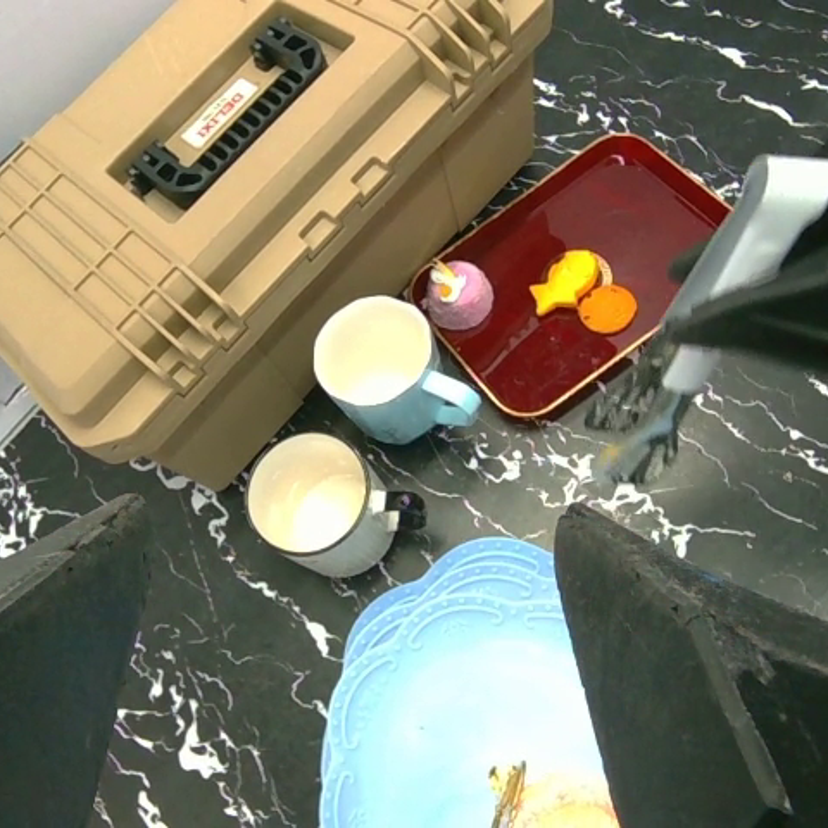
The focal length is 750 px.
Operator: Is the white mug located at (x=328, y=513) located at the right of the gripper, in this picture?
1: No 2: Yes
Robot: 1
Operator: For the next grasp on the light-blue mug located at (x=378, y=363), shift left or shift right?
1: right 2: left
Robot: 1
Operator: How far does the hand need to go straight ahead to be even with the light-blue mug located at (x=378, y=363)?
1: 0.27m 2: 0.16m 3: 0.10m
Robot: 1
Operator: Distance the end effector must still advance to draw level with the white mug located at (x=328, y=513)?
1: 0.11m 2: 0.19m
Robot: 2
